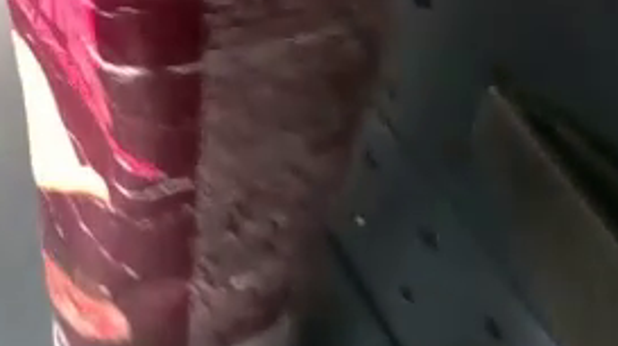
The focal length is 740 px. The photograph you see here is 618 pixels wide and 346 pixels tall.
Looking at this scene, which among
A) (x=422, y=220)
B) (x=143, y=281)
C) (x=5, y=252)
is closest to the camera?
(x=143, y=281)

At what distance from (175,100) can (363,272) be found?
130mm

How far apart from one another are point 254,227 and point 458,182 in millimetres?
59

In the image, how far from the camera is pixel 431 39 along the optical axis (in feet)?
0.50

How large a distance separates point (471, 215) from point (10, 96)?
17.2 cm

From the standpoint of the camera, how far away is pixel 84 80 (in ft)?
0.29

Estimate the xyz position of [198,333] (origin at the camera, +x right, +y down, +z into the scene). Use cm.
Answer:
(-2.1, 3.0, 13.8)

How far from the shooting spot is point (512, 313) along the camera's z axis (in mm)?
158

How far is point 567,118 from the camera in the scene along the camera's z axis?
125 millimetres

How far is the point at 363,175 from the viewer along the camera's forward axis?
0.635ft

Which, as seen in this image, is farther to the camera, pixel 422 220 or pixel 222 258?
pixel 422 220

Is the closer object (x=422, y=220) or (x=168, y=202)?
(x=168, y=202)

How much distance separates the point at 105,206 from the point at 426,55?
0.248 ft

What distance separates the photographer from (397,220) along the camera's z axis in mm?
187

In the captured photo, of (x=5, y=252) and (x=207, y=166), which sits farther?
(x=5, y=252)

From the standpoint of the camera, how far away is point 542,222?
0.370ft

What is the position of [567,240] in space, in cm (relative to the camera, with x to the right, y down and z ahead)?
(3.2, 0.9, 10.6)

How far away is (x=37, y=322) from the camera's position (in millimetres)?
200

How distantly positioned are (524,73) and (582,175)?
0.087 feet

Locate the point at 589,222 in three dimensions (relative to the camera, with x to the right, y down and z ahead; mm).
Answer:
(33, 6, 102)

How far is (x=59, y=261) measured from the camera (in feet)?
0.44

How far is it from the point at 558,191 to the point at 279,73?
1.65 inches

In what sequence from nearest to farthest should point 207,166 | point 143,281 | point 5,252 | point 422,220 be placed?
1. point 207,166
2. point 143,281
3. point 422,220
4. point 5,252
